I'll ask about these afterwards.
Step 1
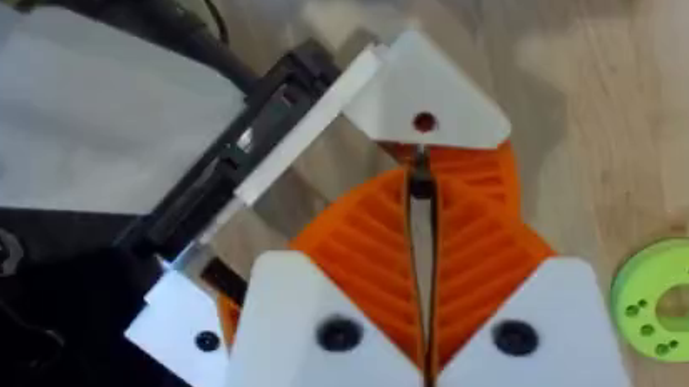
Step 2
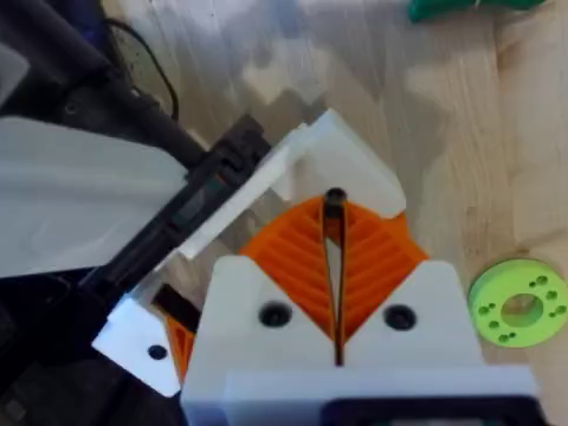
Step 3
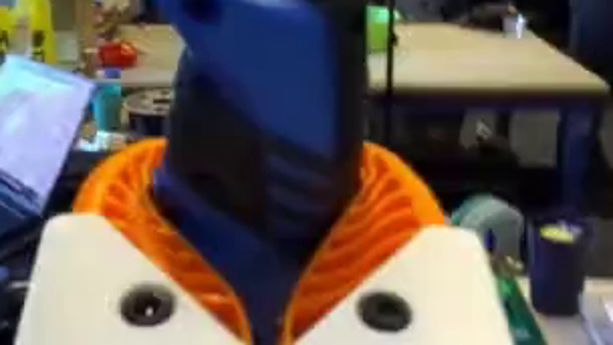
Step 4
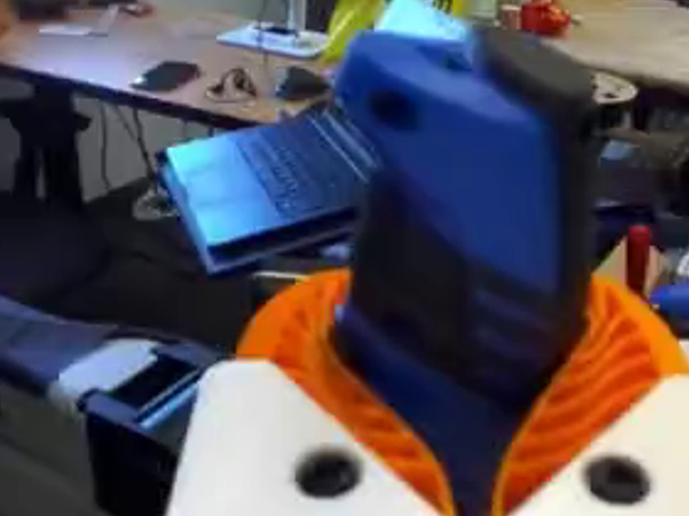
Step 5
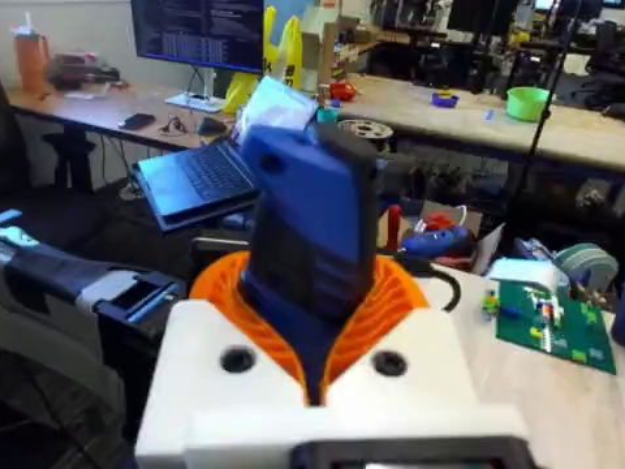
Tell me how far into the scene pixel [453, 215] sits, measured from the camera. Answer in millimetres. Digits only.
1204

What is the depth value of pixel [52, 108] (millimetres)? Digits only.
1817

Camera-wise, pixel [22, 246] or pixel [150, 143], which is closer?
pixel [22, 246]

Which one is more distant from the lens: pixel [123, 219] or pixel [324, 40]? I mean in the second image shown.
pixel [324, 40]

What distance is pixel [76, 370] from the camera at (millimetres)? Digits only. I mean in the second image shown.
1634

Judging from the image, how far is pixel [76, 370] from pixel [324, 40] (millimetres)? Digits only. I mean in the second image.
1659

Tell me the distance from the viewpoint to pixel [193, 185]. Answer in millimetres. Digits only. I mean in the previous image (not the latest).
1155

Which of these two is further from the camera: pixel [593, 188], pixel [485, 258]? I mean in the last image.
pixel [593, 188]

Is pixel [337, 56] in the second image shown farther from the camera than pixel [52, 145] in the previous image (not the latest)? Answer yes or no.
No

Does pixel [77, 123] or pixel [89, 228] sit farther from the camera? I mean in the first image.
pixel [89, 228]

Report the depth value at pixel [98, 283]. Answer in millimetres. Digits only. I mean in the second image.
206

